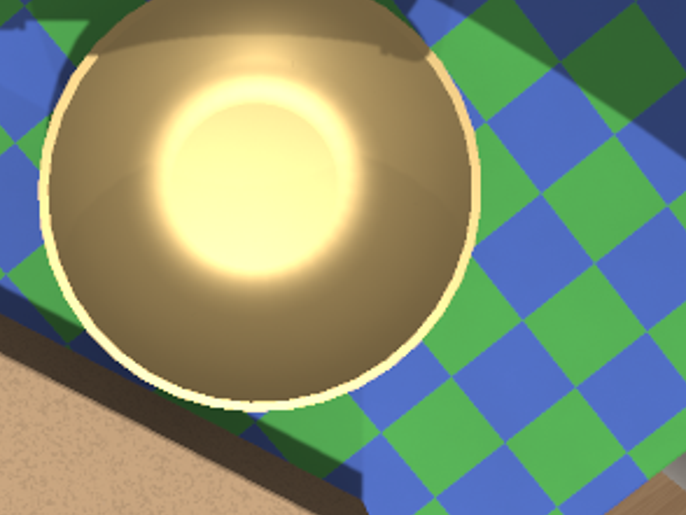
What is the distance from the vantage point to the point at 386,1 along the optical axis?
0.36m

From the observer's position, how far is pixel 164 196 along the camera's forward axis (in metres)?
0.36

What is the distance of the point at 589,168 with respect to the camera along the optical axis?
383mm

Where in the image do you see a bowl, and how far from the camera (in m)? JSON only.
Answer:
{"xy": [260, 189], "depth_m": 0.362}

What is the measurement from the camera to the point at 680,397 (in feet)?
1.32

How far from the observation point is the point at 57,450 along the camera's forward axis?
0.33 m

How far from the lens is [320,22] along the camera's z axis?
1.108 ft

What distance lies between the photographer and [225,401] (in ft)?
1.11
